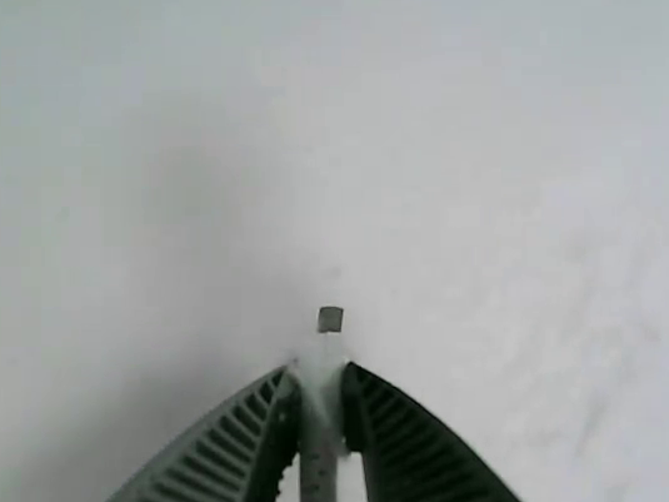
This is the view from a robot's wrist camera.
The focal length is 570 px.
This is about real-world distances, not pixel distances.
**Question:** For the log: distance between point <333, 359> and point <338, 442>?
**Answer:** roughly 20 mm

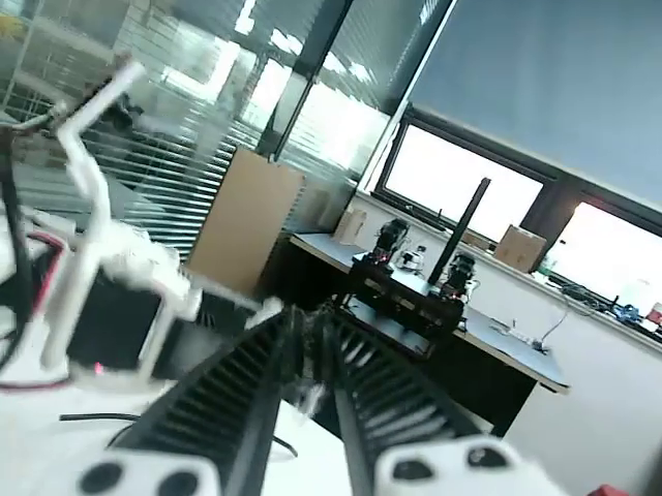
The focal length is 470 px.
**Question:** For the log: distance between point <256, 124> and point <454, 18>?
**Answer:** roughly 1399 mm

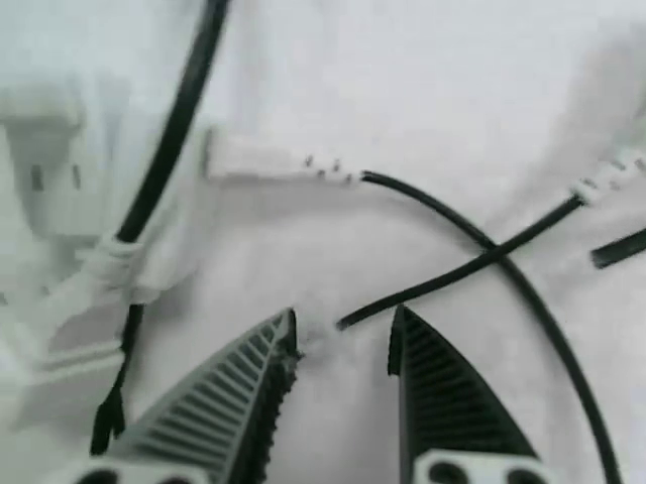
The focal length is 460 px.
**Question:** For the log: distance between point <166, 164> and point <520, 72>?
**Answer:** roughly 106 mm

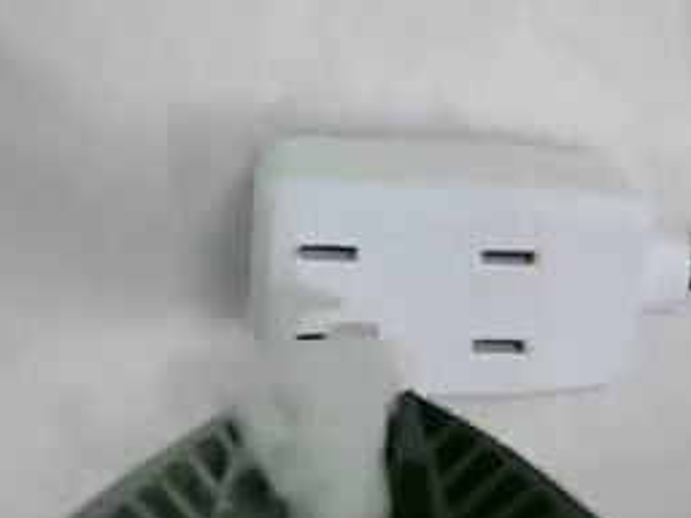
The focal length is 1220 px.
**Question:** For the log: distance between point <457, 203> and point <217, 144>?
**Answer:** roughly 32 mm

